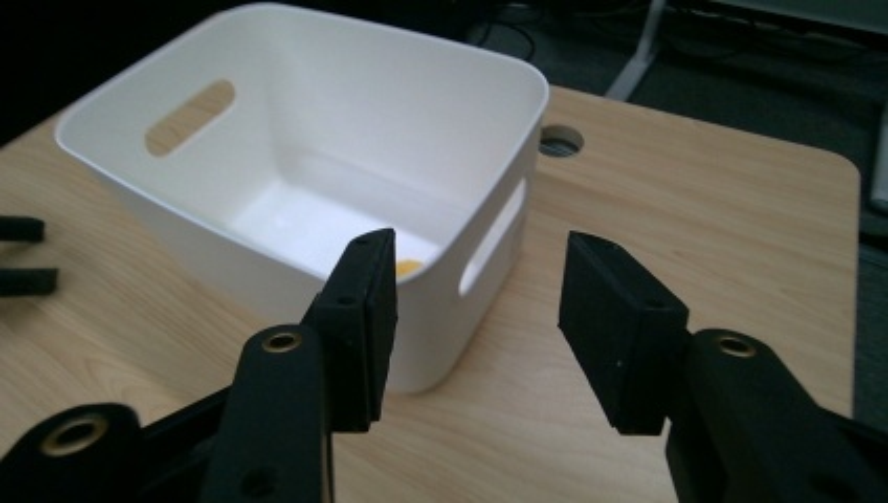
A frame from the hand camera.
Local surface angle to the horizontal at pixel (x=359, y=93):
84°
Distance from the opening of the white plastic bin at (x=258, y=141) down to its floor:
14.5 cm
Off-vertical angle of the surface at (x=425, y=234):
83°
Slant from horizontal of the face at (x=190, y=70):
88°
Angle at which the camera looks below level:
53°
